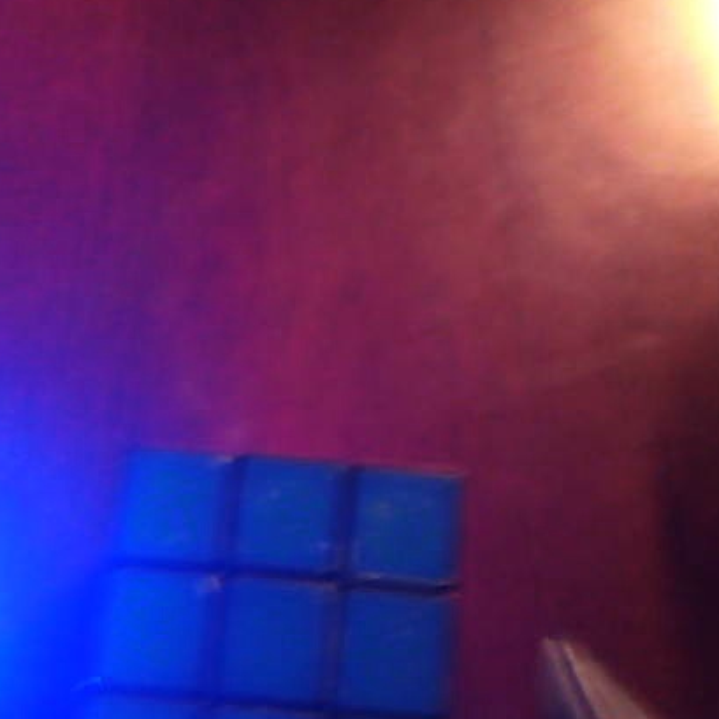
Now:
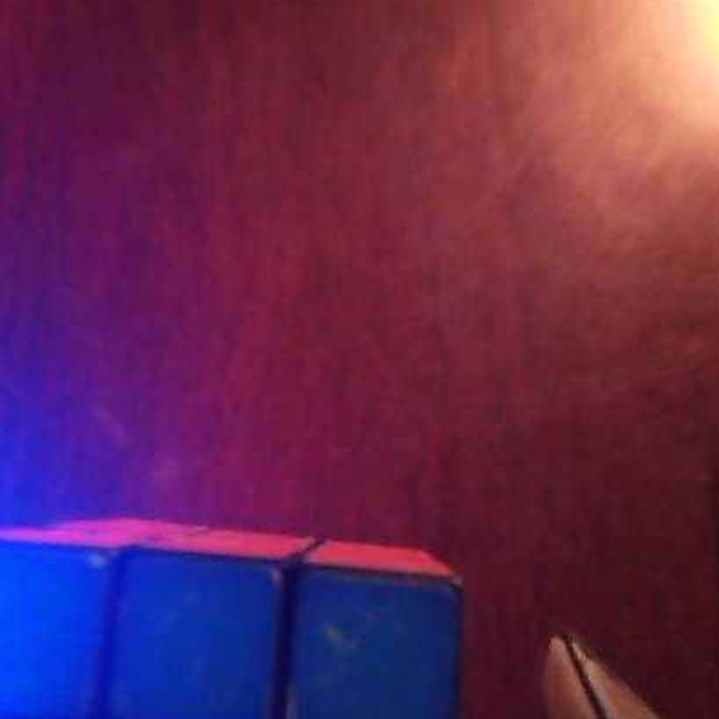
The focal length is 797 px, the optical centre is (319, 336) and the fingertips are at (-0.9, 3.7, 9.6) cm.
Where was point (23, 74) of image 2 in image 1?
[124, 125]
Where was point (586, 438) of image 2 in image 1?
[557, 410]
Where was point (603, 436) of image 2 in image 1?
[571, 409]
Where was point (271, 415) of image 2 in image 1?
[317, 392]
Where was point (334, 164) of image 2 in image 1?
[367, 198]
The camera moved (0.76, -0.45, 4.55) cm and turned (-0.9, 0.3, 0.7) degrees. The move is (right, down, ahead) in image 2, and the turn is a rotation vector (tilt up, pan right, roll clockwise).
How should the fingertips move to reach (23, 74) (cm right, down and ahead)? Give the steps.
Match in image 1: (124, 125)
Lens distortion: small
With the camera's turn undone = (124, 125) rotated by (0.9, -0.3, -0.7) degrees = (116, 114)
Disparity in x = 116 - 23 = 93 px
Pixels from centre = 116 - 319 = -203 px
Depth = (focal length × move right - pixels from centre × move ahead) / disparity = (797 × 0.76 - (-203) × 4.55) / 93 = (605.72 - (-923.65)) / 93 = 1529.37 / 93 = 16.4 cm
Right of the camera = (x - centre x) × depth / focal length = (23 - 319) × 16.4 / 797 = -6.1 cm
Down from the camera = (y - centre y) × depth / focal length = (74 - 336) × 16.4 / 797 = -5.4 cm
From the fingertips = (right, down, depth) - fingertips = (-6.1, -5.4, 16.4) - (-0.9, 3.7, 9.6) = (-5.2, -9.1, 6.8) cm
Would the fingertips close on that exact spot? no
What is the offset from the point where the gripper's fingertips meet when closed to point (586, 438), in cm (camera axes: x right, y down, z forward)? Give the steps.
Match in image 1: (557, 410)
Lens distortion: small
With the camera's turn undone = (557, 410) rotated by (0.9, -0.3, -0.7) degrees = (553, 394)
Disparity in y = 394 - 438 = -44 px
Pixels from centre = 394 - 336 = 58 px
Depth = (focal length × move down - pixels from centre × move ahead) / disparity = (797 × (-0.45) - 58 × 4.55) / (-44) = (-358.65 - 263.9) / (-44) = -622.55 / (-44) = 14.1 cm
Right of the camera = (x - centre x) × depth / focal length = (586 - 319) × 14.1 / 797 = 4.7 cm
Down from the camera = (y - centre y) × depth / focal length = (438 - 336) × 14.1 / 797 = 1.8 cm
From the fingertips = (right, down, depth) - fingertips = (4.7, 1.8, 14.1) - (-0.9, 3.7, 9.6) = (5.6, -1.9, 4.5) cm
Would the fingertips close on that exact spot? no
